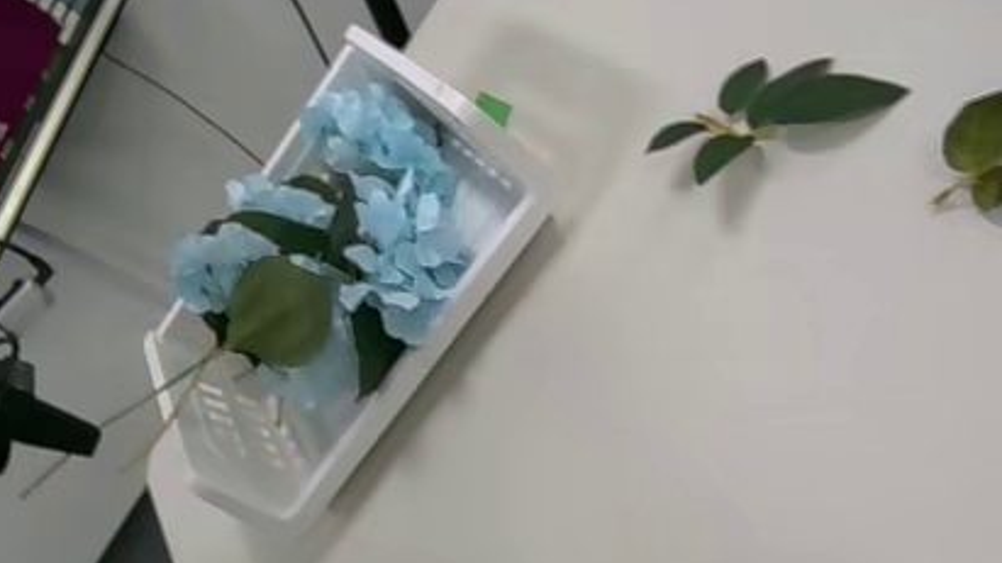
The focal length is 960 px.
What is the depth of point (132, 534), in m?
2.854
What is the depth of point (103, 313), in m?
2.492
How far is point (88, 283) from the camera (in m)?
2.438
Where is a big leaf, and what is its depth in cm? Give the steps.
Position in the image: (284, 313)
Endpoints: (231, 299), (331, 324)
Size in pixels = √((331 - 231)² + (324 - 299)²) = 103 px
Actual size ≈ 7.7 cm
Depth = focal length × actual size / size in pixels = 960 × 7.7 / 103 = 71.8 cm
